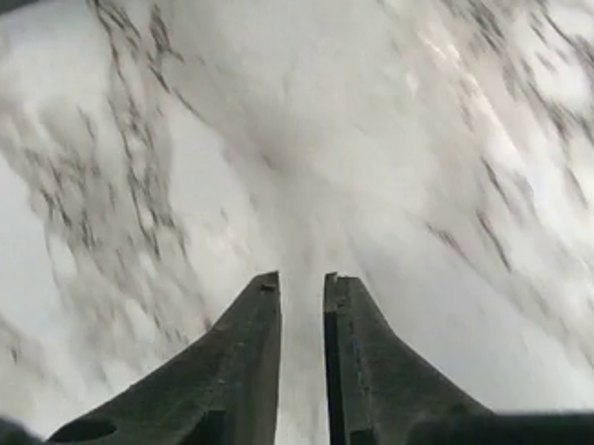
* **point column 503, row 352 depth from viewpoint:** 0.19 m
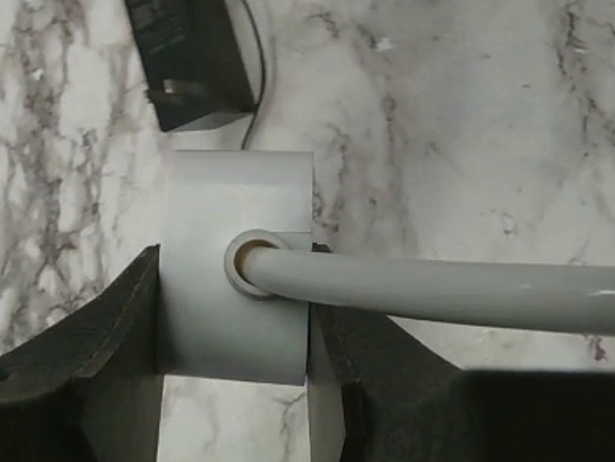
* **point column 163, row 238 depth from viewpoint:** 0.13 m
